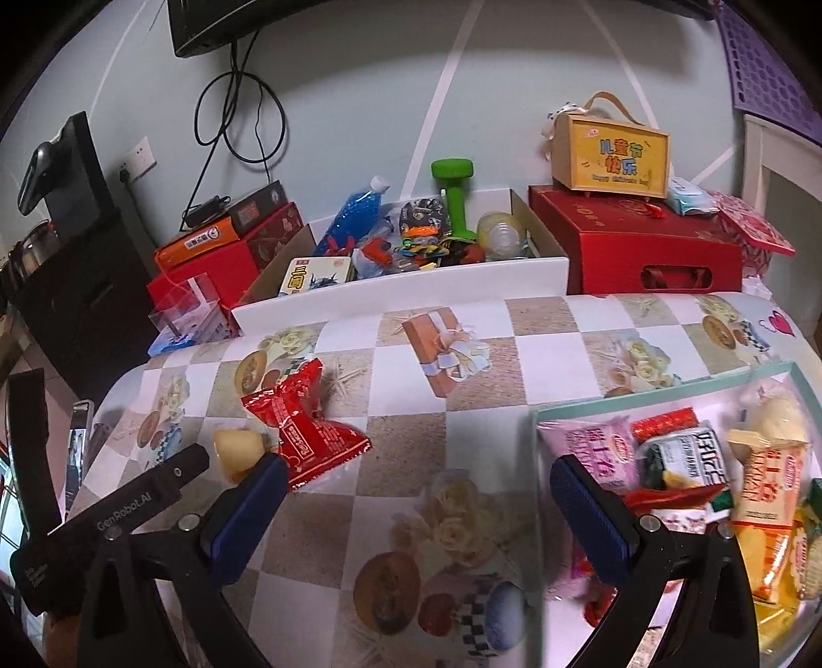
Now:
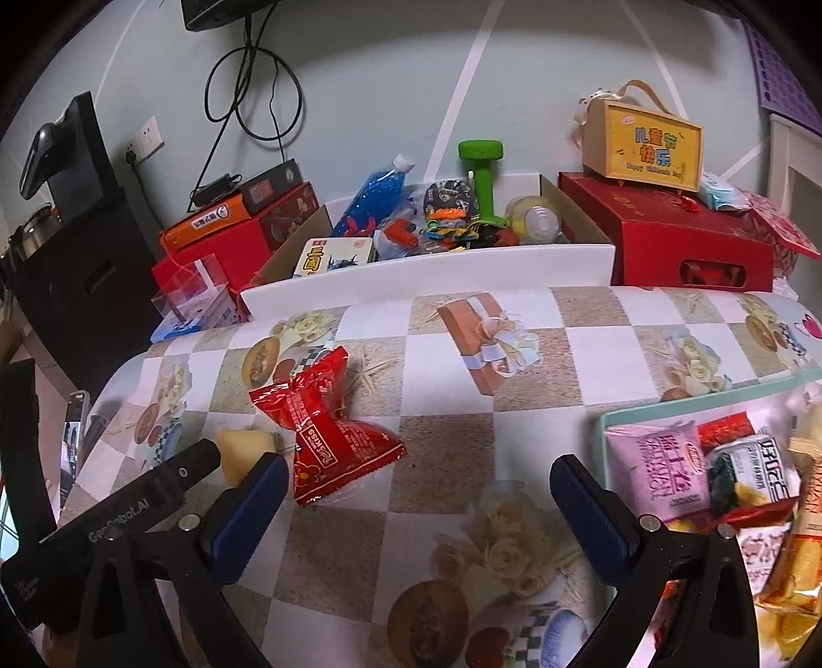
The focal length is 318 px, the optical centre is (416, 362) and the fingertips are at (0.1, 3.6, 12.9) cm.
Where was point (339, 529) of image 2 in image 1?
[315, 510]
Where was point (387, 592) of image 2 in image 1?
[353, 562]
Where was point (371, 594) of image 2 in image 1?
[340, 565]
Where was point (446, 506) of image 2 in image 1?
[403, 490]
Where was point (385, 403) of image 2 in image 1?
[355, 406]
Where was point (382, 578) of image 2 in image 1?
[350, 551]
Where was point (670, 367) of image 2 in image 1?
[615, 368]
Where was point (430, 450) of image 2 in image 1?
[391, 444]
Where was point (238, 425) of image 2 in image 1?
[231, 427]
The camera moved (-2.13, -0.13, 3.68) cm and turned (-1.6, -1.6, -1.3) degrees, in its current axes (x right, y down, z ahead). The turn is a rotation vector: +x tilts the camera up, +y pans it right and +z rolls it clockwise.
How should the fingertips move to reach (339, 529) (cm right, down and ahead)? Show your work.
Same point in image 1: (315, 510)
Lens distortion: significant, but it mostly cancels in the depth
With the camera's turn undone = (315, 510) rotated by (1.6, 1.6, 1.3) degrees = (323, 496)
Shift in y = 496 - 529 = -33 px
Pixels from centre = 496 - 362 = 134 px
Depth = (focal length * move down - pixels from centre * move ahead) / shift = (318 * (-0.13) - 134 * 3.68) / (-33) = (-41.34 - 493.12) / (-33) = -534.46 / (-33) = 16.2 cm
Right of the camera ~ -4.4 cm
Down from the camera ~ 9.6 cm
Offset = (right, down, depth) - fingertips = (-4.4, 9.6, 16.2) - (0.1, 3.6, 12.9) = (-4.5, 6.0, 3.3) cm
Between the fingers? no
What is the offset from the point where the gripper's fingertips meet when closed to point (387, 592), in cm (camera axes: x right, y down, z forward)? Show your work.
Same point in image 1: (353, 562)
Lens distortion: too large to triangulate
Estimated depth ~ 13.2 cm
Right of the camera ~ -1.5 cm
Down from the camera ~ 11.9 cm
Offset = (right, down, depth) - fingertips = (-1.5, 11.9, 13.2) - (0.1, 3.6, 12.9) = (-1.6, 8.3, 0.3) cm
Between the fingers? no
